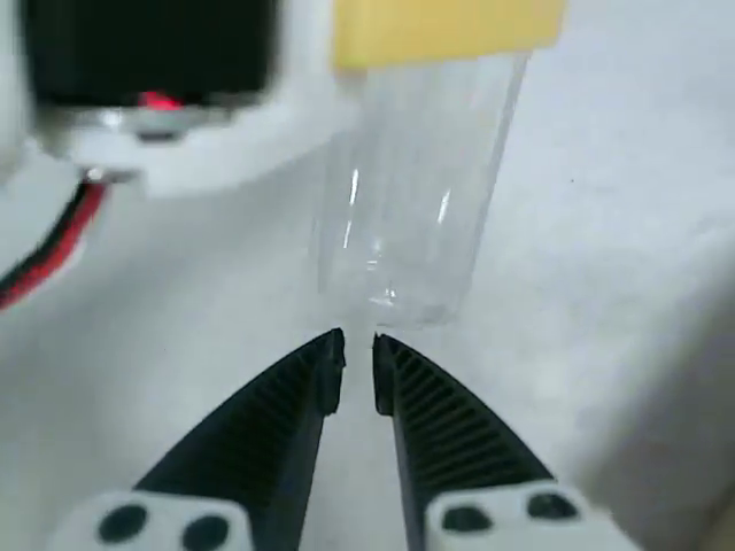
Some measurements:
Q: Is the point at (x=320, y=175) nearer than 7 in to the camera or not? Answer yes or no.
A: No.
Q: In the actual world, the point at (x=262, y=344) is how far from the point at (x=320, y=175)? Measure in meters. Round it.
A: Approximately 0.09 m.
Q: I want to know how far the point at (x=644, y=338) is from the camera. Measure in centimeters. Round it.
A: Approximately 17 cm.
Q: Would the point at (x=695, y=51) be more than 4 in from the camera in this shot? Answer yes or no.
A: Yes.
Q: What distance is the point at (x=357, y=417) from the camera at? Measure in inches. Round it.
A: Approximately 7 in.
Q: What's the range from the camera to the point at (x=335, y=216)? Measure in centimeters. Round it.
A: Approximately 24 cm.
